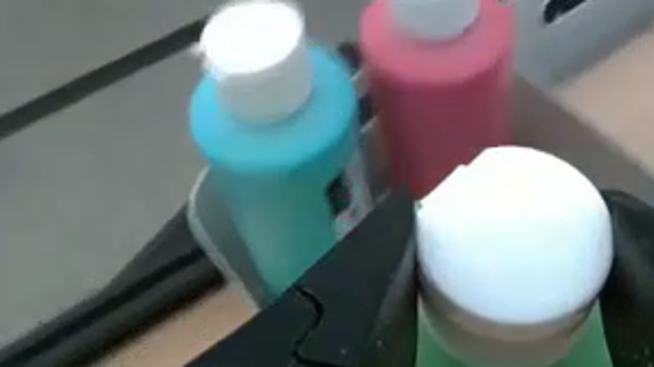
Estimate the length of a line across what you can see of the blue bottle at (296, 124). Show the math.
True size: about 4.9 cm
Opposite edges: (208, 173), (355, 92)
Size in pixels = sqrt((355 - 208)^2 + (173 - 92)^2) = 168 px
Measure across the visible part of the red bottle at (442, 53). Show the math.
True size: about 4.6 cm
Opposite edges: (368, 71), (511, 38)
Size in pixels = sqrt((511 - 368)^2 + (71 - 38)^2) = 147 px
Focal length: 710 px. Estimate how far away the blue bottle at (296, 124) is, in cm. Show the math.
Depth = focal length * true size / size in pixels = 710 * 4.9 / 168 = 20.7 cm
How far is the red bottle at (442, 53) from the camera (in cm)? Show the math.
Depth = focal length * true size / size in pixels = 710 * 4.6 / 147 = 22.2 cm
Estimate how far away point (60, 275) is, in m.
1.292
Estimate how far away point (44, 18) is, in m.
1.774
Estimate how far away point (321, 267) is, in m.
0.079
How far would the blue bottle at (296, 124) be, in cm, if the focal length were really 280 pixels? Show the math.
Depth = focal length * true size / size in pixels = 280 * 4.9 / 168 = 8.2 cm
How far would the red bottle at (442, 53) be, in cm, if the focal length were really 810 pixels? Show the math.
Depth = focal length * true size / size in pixels = 810 * 4.6 / 147 = 25.3 cm
